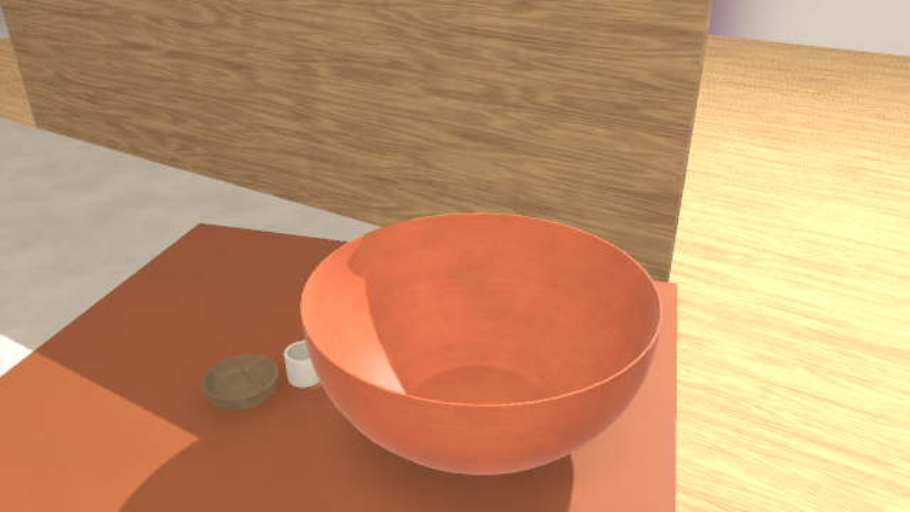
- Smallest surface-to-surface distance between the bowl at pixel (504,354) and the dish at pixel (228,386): 6.5 cm
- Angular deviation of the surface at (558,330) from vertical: 44°
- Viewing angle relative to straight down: 61°
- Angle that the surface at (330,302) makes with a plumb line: 13°
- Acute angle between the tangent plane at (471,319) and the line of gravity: 47°
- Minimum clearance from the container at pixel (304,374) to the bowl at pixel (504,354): 3.8 cm
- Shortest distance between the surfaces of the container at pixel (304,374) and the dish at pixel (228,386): 0.7 cm
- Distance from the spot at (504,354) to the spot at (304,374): 16.5 cm
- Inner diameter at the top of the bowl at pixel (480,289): 24.6 cm
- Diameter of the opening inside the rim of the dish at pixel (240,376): 5.5 cm
